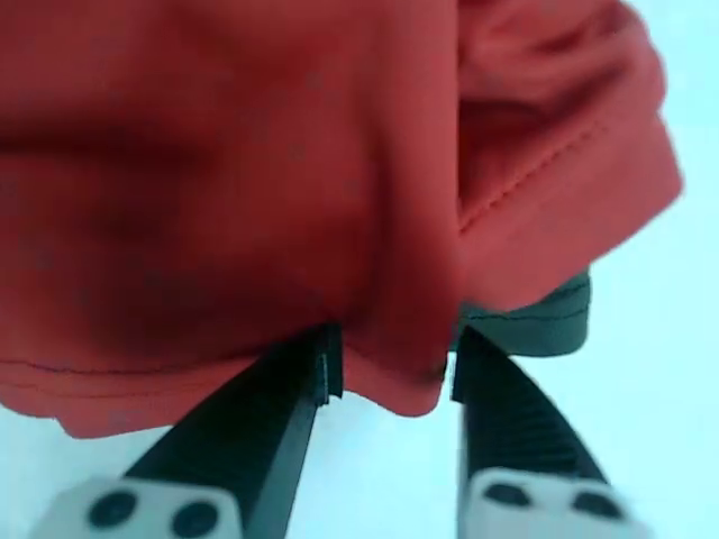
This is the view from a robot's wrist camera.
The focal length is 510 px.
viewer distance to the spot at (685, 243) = 137 mm.
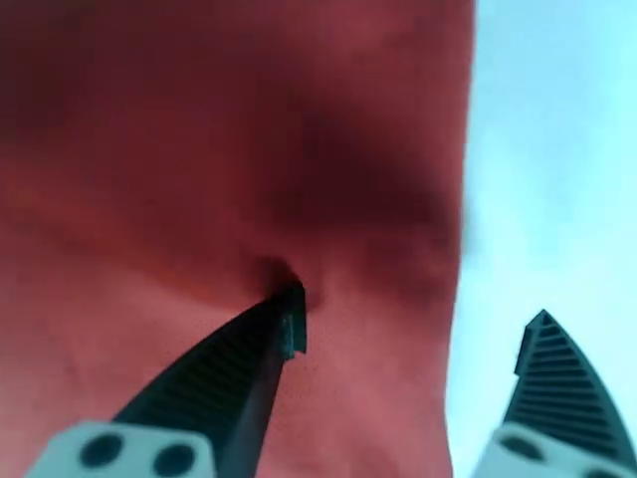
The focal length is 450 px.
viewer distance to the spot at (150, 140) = 115 mm.
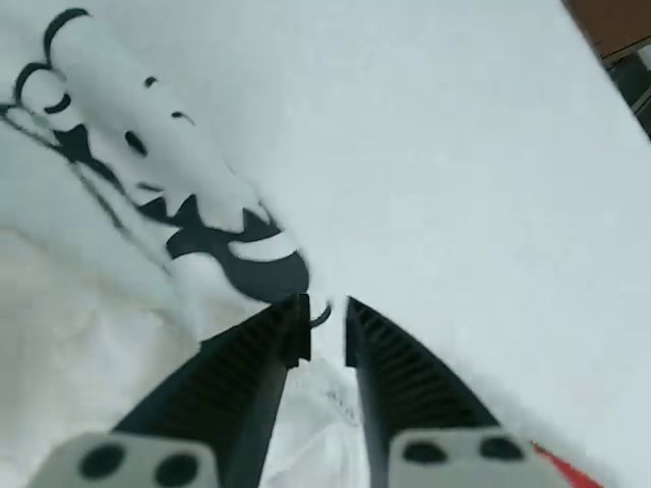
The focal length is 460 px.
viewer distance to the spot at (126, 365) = 182 mm.
